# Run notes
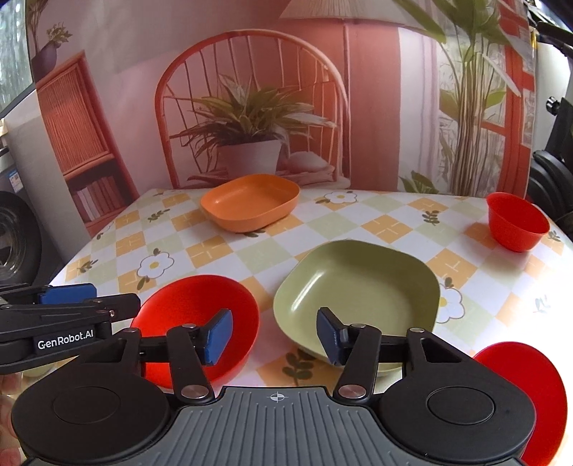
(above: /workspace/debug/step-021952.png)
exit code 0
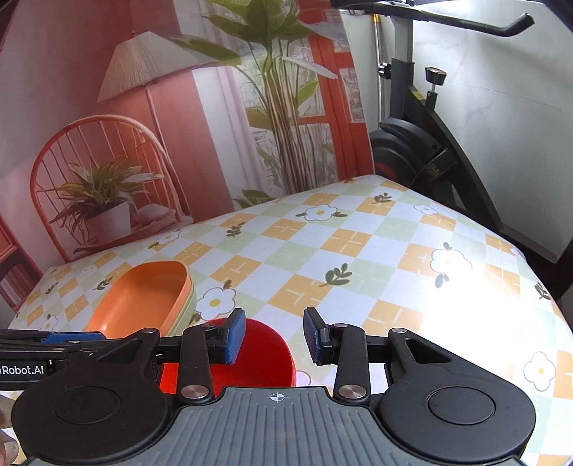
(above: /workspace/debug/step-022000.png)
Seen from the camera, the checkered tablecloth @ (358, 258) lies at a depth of 34 cm.
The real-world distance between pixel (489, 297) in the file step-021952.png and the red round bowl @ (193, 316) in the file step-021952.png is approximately 33 cm.
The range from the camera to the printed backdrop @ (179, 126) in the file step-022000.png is 55 cm.
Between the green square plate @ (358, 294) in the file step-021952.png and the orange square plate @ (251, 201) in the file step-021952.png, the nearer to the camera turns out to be the green square plate.
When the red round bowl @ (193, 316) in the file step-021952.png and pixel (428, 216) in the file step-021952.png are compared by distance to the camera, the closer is the red round bowl @ (193, 316) in the file step-021952.png.
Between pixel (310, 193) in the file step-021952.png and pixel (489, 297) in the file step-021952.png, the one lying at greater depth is pixel (310, 193) in the file step-021952.png.
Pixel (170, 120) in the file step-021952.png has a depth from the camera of 51 cm.
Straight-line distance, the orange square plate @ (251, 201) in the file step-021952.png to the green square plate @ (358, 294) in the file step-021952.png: 27 cm.
